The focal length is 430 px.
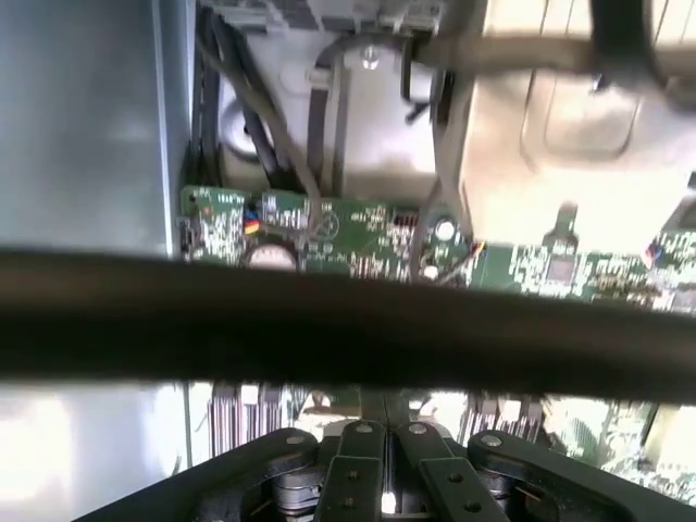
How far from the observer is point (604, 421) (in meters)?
0.207

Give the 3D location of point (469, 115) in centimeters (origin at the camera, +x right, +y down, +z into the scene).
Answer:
(2.5, -3.1, 8.7)

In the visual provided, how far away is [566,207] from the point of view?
9.2 centimetres

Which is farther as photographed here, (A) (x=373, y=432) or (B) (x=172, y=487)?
(A) (x=373, y=432)

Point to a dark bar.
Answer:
(348,315)

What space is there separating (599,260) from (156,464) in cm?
21.1

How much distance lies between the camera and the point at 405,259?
0.182 meters

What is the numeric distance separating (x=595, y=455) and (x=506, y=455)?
0.128 m

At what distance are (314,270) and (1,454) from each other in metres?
0.155

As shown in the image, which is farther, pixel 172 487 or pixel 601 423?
pixel 601 423

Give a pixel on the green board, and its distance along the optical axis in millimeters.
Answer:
(348, 234), 179 millimeters

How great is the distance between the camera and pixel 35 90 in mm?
156

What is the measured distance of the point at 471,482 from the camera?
0.342 ft

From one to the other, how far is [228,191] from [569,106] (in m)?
0.129

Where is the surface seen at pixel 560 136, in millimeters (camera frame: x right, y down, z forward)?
(43, -26, 87)

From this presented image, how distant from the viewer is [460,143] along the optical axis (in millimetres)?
91

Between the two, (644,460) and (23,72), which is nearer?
(23,72)

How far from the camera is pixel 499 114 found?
3.40 inches

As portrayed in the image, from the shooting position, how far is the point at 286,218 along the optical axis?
0.177m
